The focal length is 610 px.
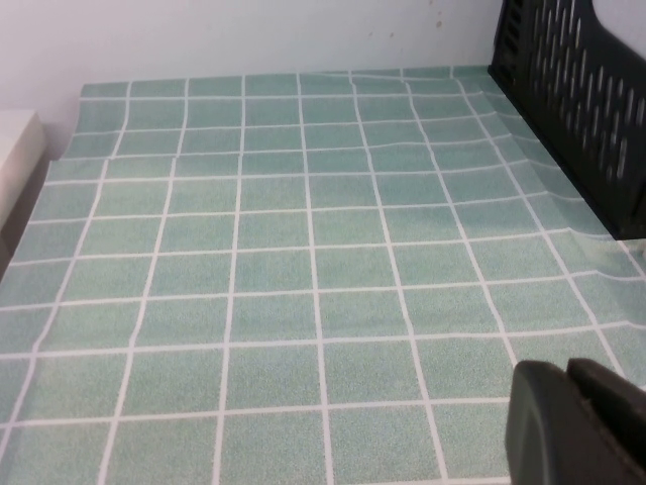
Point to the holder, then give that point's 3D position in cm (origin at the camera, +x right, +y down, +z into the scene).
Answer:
[580,91], at (17.8, -11.1, 43.2)

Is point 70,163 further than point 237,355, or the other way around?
point 70,163

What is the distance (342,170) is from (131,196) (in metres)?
0.15

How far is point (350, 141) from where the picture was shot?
49.4 centimetres

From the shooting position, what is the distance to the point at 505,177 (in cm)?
45.2

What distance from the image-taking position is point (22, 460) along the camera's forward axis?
274 mm

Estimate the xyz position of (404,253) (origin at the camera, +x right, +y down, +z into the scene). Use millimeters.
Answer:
(49, 2, 385)

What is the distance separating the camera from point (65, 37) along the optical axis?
540mm

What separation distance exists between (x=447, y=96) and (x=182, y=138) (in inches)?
9.37

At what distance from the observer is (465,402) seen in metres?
0.30

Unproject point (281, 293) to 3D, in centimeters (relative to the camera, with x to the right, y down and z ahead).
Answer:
(-2.6, 2.5, 35.7)

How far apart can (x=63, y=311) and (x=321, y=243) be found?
0.16m

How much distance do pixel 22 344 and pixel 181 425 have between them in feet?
0.34

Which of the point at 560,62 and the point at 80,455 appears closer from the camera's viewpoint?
the point at 80,455

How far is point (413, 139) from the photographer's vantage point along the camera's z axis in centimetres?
49.6

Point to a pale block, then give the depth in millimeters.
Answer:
[15, 152], 486 millimeters

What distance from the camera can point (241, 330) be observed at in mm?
334

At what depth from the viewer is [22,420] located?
0.951ft
